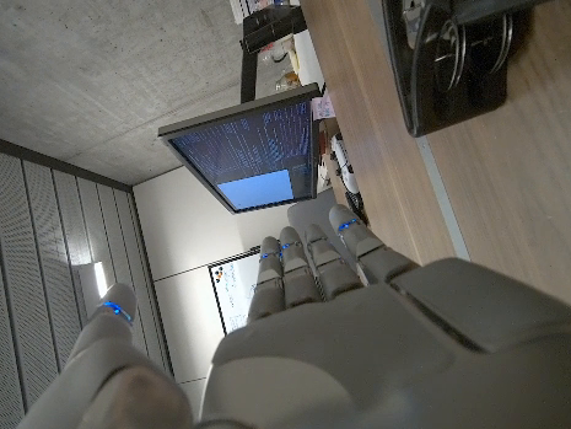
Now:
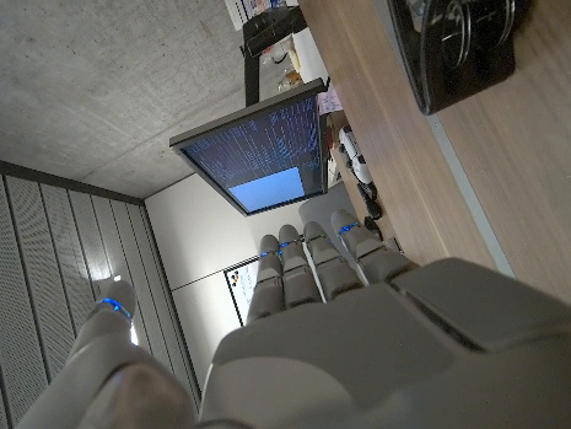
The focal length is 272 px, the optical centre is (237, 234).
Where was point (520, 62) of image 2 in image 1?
[511, 93]
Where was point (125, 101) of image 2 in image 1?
[118, 83]
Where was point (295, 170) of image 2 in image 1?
[285, 172]
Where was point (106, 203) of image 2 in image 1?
[92, 187]
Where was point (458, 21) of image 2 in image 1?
[453, 43]
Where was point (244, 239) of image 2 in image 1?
[231, 235]
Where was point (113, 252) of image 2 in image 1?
[96, 238]
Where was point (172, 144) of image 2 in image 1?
[161, 134]
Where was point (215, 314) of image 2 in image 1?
[197, 307]
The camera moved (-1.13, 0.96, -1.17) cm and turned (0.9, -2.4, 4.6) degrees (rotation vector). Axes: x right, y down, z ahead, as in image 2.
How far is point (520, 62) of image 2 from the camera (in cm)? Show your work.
Same point in image 1: (511, 93)
Lens distortion: small, but non-square pixels can throw off triangulation
Depth by eye ≈ 15.6 cm
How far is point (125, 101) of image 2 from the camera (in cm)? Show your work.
Same point in image 1: (118, 83)
Lens distortion: small, but non-square pixels can throw off triangulation
Depth by eye ≈ 141.8 cm
